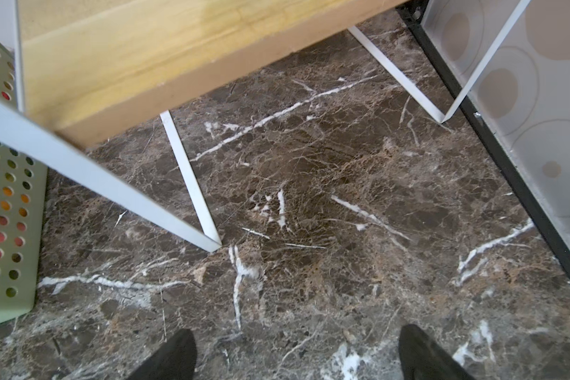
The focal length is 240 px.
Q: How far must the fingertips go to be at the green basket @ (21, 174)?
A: About 330 mm.
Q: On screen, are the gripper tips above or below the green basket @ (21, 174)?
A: Below.
